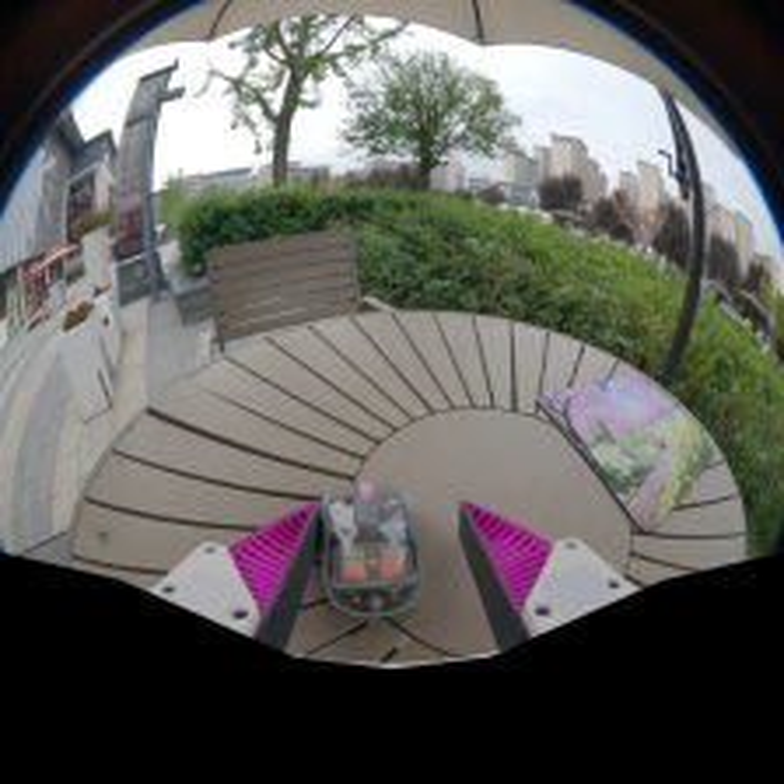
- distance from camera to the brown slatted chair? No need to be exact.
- 87 cm.
